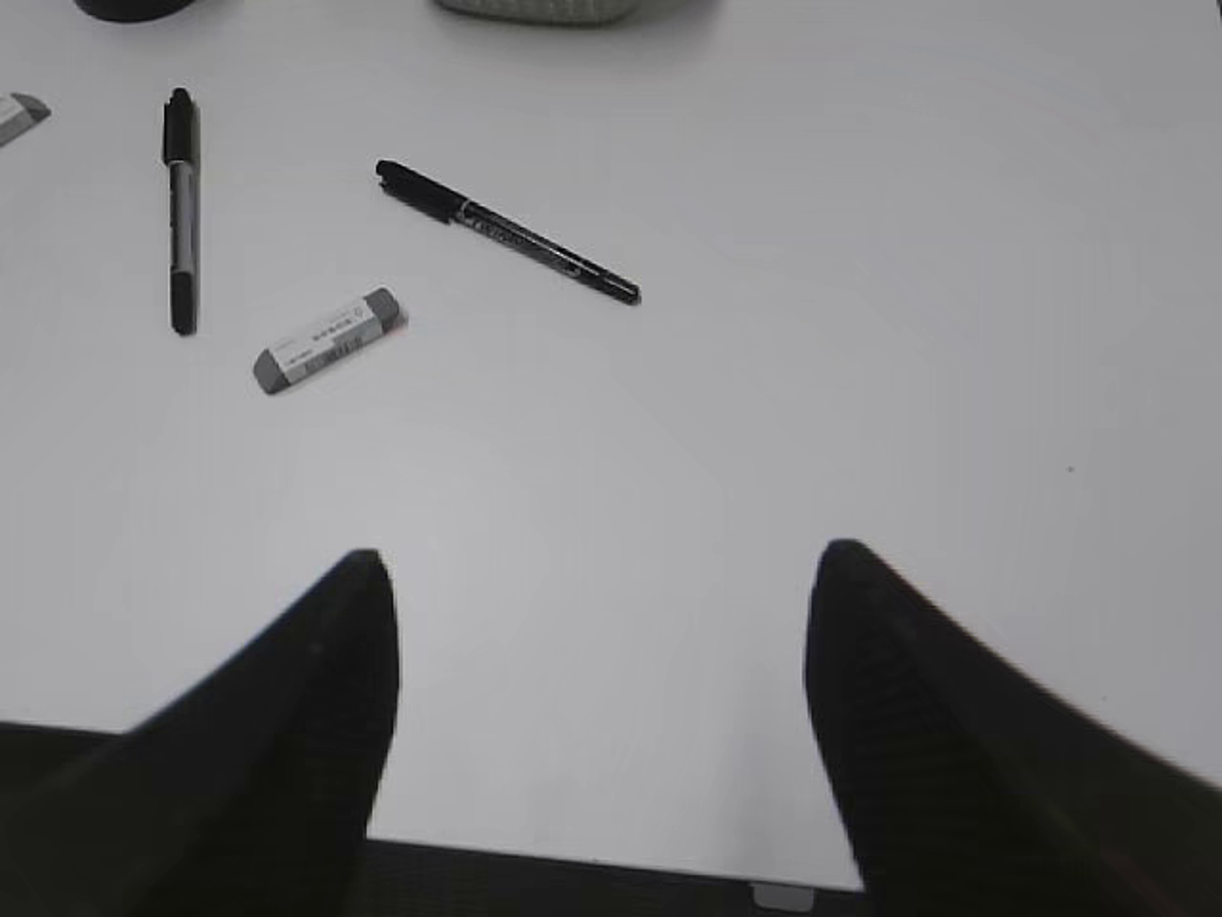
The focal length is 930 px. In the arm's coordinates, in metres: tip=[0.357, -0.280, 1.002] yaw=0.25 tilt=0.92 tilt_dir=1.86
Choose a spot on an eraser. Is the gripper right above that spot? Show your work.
Eraser: at (329, 342)
Where the gripper would land: (628, 811)
Gap right in the picture ~ -0.118 m
Gap up in the picture ~ 0.180 m
Picture right, in the arm's axes = (cos(yaw), sin(yaw)) = (cos(0.25), sin(0.25)) = (0.969, 0.247)
Picture up, in the arm's axes = (-sin(yaw), cos(yaw)) = (-0.247, 0.969)
Move = gap right * picture right + gap up * picture up = -0.118 * (0.969, 0.247) + 0.180 * (-0.247, 0.969) = (-0.159, 0.145) m
New position = tip + move = (0.357, -0.280) + (-0.159, 0.145) = (0.198, -0.135) m
Length of the move = sqrt((-0.159)**2 + 0.145**2) = 0.215 m
Lined up (within 0.02 m)? 0.215 >= 0.02, so no
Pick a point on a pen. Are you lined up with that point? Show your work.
Pen: at (506, 234)
Where the gripper would land: (628, 811)
Gap right in the picture ~ -0.048 m
Gap up in the picture ~ 0.239 m
Picture right, in the arm's axes = (cos(yaw), sin(yaw)) = (cos(0.25), sin(0.25)) = (0.969, 0.247)
Picture up, in the arm's axes = (-sin(yaw), cos(yaw)) = (-0.247, 0.969)
Move = gap right * picture right + gap up * picture up = -0.048 * (0.969, 0.247) + 0.239 * (-0.247, 0.969) = (-0.106, 0.220) m
New position = tip + move = (0.357, -0.280) + (-0.106, 0.220) = (0.251, -0.060) m
Length of the move = sqrt((-0.106)**2 + 0.220**2) = 0.244 m
Lined up (within 0.02 m)? 0.244 >= 0.02, so no
